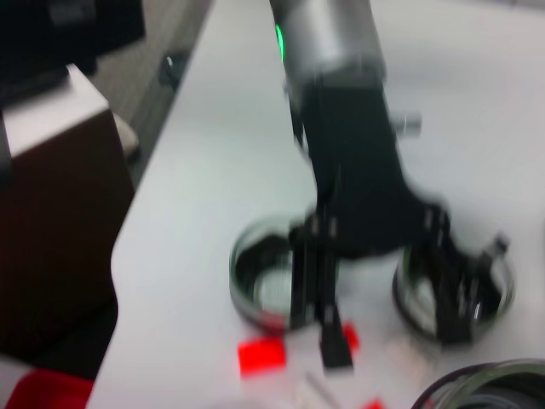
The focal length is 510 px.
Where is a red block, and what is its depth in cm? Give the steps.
Pixel: (264, 354)
Edge pixels: (239, 360), (283, 350)
Size in pixels = sqrt((283 - 239)^2 + (360 - 350)^2) = 45 px
True size ≈ 3.1 cm
Depth = focal length * true size / size in pixels = 510 * 3.1 / 45 = 35.1 cm
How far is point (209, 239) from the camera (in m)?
0.409
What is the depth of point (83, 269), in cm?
98.3
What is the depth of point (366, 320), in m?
0.377
